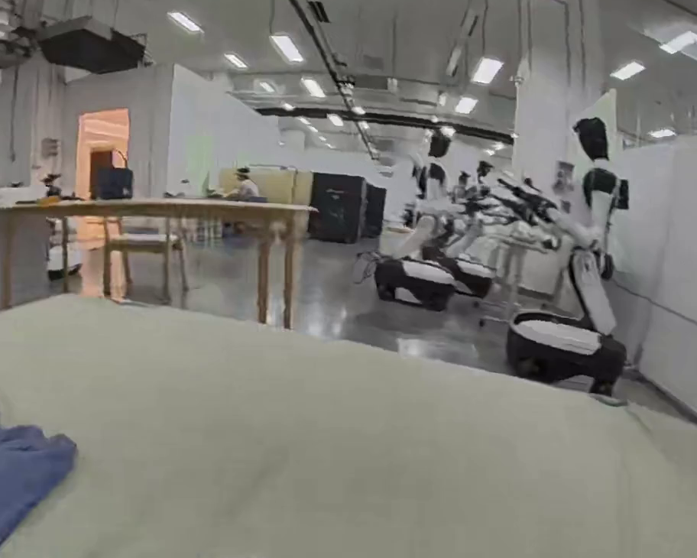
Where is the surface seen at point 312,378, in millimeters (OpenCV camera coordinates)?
(-61, 176, 757)

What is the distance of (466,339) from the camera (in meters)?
3.04

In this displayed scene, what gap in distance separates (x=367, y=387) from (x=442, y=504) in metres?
0.33

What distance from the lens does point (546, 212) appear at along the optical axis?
2134 mm

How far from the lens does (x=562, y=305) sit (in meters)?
4.29

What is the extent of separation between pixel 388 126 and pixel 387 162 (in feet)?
2.35

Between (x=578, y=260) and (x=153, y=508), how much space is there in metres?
2.46

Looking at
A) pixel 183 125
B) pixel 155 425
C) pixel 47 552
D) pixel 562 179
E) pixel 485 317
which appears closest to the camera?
pixel 47 552

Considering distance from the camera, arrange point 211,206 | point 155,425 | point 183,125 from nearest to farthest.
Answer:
point 155,425 → point 211,206 → point 183,125

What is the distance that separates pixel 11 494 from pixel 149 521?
149mm

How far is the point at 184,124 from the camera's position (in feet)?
22.40

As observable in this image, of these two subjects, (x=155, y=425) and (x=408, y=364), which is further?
(x=408, y=364)

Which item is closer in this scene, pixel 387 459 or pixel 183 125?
pixel 387 459

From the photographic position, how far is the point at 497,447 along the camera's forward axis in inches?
23.80

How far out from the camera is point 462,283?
15.268 feet

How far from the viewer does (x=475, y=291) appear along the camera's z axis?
4.66 metres

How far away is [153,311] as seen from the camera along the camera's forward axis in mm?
1046

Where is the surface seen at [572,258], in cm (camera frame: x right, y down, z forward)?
(126.7, -16.8, 231.7)

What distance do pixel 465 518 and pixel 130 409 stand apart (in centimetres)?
46.6

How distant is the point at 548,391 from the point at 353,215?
739.0cm

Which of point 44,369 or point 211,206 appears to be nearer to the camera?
point 44,369

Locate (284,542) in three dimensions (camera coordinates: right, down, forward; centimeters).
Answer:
(-5.0, 23.9, 34.3)

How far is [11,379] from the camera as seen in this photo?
55.2 cm
